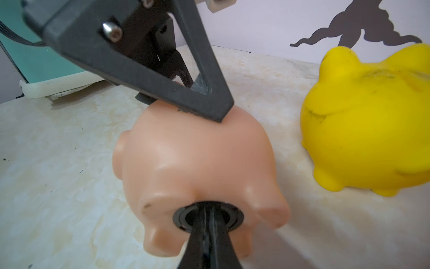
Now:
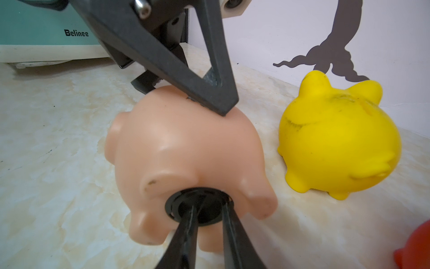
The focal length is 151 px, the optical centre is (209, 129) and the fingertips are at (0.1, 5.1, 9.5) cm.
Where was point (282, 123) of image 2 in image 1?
[302, 113]
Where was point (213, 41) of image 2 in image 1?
[194, 46]
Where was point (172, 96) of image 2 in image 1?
[164, 111]
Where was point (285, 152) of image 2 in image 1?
[309, 146]
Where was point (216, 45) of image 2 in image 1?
[199, 49]
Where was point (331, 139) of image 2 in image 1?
[365, 129]
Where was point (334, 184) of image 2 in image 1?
[376, 181]
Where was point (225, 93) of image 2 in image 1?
[217, 98]
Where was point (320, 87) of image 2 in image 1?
[345, 66]
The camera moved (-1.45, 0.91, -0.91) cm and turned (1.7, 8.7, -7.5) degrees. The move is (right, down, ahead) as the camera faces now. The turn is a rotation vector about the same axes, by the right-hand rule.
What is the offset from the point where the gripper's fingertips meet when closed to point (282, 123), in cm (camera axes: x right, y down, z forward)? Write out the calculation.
Match in image 1: (302, 113)
Lens distortion: small
With the camera's turn undone = (302, 113) rotated by (-1.7, -8.7, 7.5) degrees = (274, 128)
Shift in x = 274 - 282 = -8 px, too small to triangulate
Depth: about 19.6 cm
Right of the camera = (x - centre x) * depth / focal length = (282 - 209) * 19.6 / 151 = 9.5 cm
Down from the camera = (y - centre y) * depth / focal length = (123 - 129) * 19.6 / 151 = -0.8 cm
Offset = (right, down, depth) - fingertips = (9.5, -0.8, 19.6) - (0.1, 5.1, 9.5) = (9.4, -5.9, 10.1) cm
Between the fingers? no
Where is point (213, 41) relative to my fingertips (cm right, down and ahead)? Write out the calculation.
Match in image 1: (194, 46)
Lens distortion: small
With the camera's turn undone = (194, 46) rotated by (-1.7, -8.7, 7.5) degrees = (182, 47)
Shift in x = 182 - 213 = -31 px
Pixels from centre = 182 - 209 = -27 px
Depth = (focal length * move right - pixels from centre * move ahead) / shift = (151 * (-1.45) - (-27) * (-0.91)) / (-31) = (-218.95 - 24.57) / (-31) = -243.52 / (-31) = 7.9 cm
Right of the camera: about 0.2 cm
Down from the camera: about -4.3 cm
Offset = (right, down, depth) - fingertips = (0.2, -4.3, 7.9) - (0.1, 5.1, 9.5) = (0.1, -9.4, -1.6) cm
Between the fingers? no
